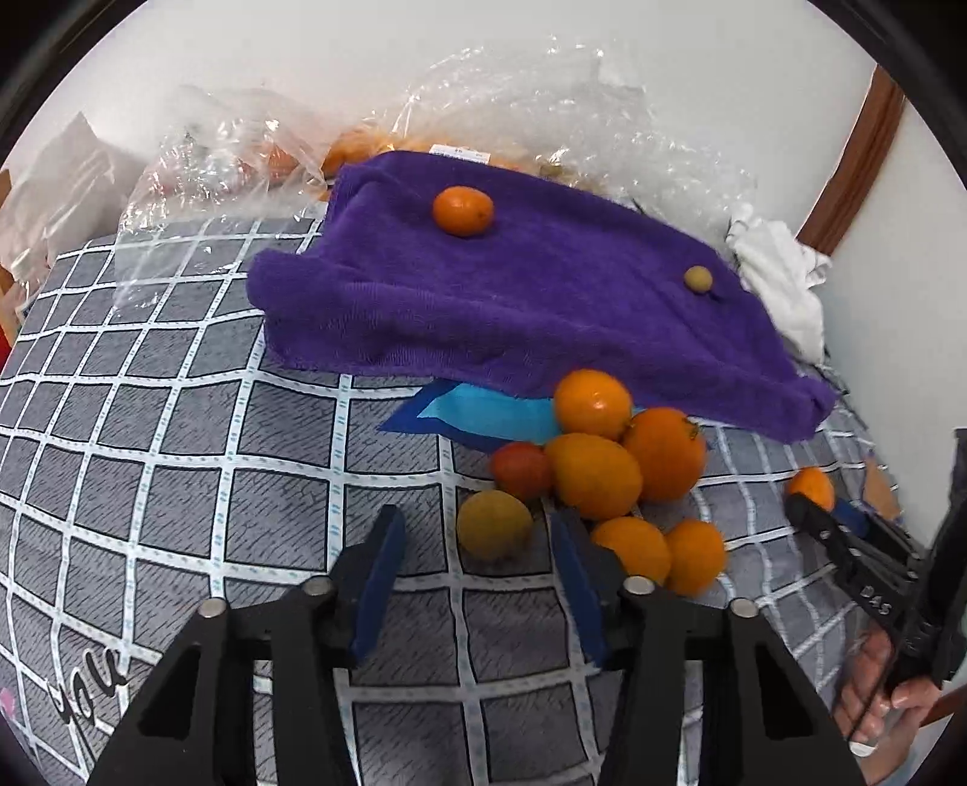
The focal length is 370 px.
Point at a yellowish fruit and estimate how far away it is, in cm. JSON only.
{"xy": [494, 525], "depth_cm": 11.6}
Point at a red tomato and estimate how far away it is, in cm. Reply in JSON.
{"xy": [521, 469], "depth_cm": 13.0}
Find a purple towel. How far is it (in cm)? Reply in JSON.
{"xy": [544, 302], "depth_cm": 20.8}
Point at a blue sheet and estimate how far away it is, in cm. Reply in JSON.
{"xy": [484, 411], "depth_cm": 15.9}
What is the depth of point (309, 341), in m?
0.136
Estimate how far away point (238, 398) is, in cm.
12.8
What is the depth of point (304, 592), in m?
0.070
